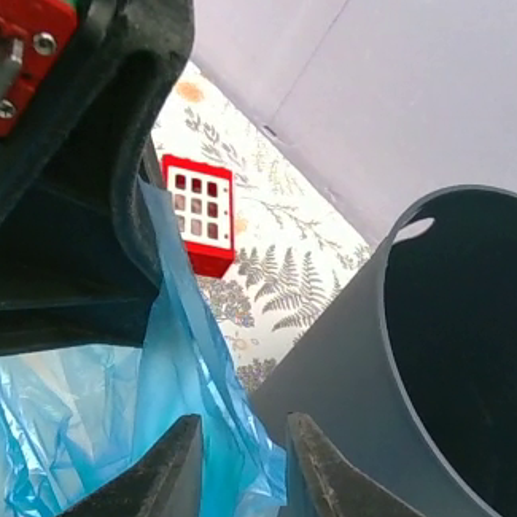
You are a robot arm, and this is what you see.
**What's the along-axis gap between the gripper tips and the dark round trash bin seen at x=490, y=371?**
Something like 17.9 cm.

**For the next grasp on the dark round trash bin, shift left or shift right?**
My answer: right.

